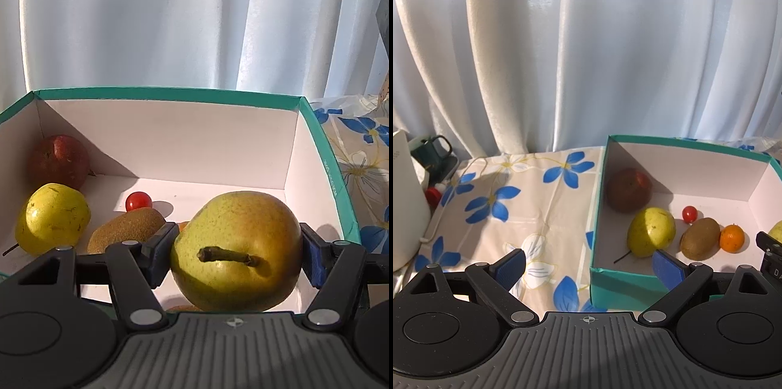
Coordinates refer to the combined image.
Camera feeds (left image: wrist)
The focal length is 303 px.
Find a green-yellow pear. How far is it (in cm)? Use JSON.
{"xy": [238, 248], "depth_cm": 9.9}
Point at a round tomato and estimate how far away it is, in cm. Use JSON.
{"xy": [138, 200], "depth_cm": 26.7}
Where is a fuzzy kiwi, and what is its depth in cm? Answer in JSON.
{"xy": [127, 228], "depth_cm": 21.8}
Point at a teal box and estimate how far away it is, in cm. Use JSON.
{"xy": [333, 167], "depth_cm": 18.2}
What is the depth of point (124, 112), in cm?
28.0
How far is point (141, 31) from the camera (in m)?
0.399
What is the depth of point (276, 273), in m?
0.098
